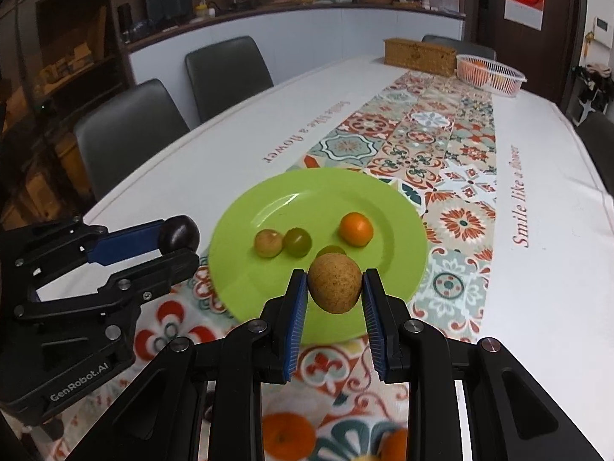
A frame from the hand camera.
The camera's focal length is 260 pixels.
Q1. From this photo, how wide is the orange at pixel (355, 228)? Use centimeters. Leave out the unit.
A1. 3

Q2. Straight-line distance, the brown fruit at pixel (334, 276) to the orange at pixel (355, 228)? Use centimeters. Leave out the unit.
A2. 14

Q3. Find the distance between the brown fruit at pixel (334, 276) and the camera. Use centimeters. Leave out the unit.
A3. 11

